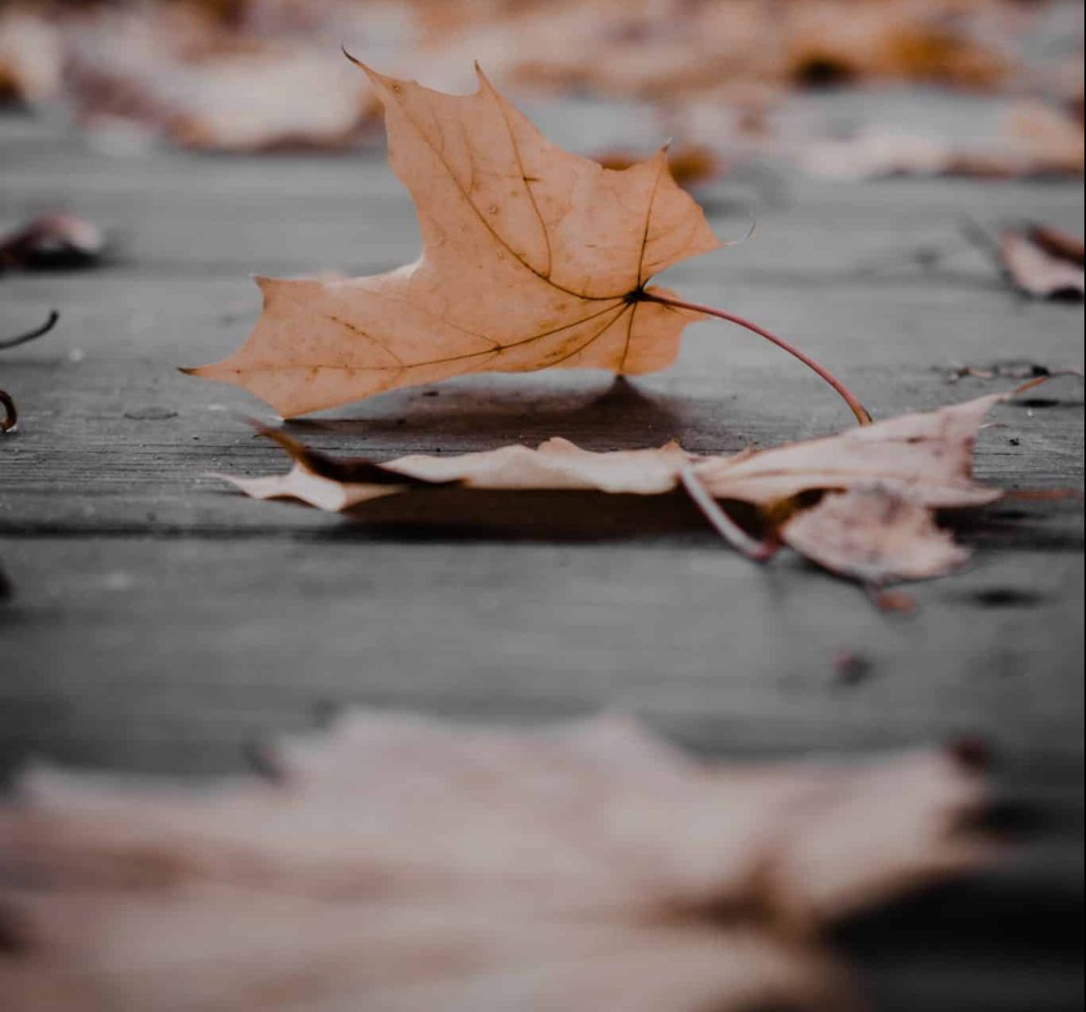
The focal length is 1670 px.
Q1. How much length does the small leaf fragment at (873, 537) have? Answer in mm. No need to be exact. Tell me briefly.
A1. About 26 millimetres, I think.

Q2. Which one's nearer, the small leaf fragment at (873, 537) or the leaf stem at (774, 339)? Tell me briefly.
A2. The small leaf fragment is nearer.

